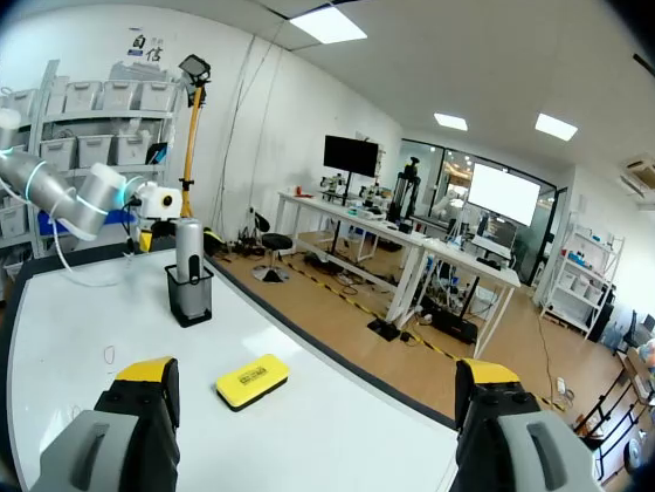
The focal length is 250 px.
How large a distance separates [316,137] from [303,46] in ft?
4.631

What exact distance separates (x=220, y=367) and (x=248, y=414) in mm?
98

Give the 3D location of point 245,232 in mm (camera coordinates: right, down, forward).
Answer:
(-1014, -171, 2923)

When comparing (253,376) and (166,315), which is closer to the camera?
(253,376)

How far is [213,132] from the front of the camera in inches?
86.87

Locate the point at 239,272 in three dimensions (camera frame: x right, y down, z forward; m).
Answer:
(-0.853, 0.251, 2.271)

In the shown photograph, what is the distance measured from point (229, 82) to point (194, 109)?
105.5 centimetres

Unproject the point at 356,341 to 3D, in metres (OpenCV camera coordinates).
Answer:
(0.208, 0.676, 1.658)

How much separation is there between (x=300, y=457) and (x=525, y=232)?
5995 millimetres

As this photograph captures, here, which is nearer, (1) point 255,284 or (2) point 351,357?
(2) point 351,357

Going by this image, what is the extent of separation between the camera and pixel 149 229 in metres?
0.374

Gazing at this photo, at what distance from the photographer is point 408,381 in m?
1.340

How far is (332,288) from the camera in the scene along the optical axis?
2.376 m

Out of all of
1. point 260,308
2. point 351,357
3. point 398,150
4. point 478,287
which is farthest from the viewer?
point 398,150

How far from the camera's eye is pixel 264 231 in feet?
6.677

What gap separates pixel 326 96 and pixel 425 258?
286.2cm

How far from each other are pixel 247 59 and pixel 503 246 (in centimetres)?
320.4

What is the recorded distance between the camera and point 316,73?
2.935 m

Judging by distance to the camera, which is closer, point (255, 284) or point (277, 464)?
point (277, 464)

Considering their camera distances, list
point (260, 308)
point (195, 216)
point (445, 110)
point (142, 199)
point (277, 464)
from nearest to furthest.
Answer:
1. point (277, 464)
2. point (142, 199)
3. point (260, 308)
4. point (195, 216)
5. point (445, 110)

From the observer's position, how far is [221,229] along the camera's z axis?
2689mm

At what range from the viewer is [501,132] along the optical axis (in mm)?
3240

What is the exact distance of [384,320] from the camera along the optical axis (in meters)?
1.962
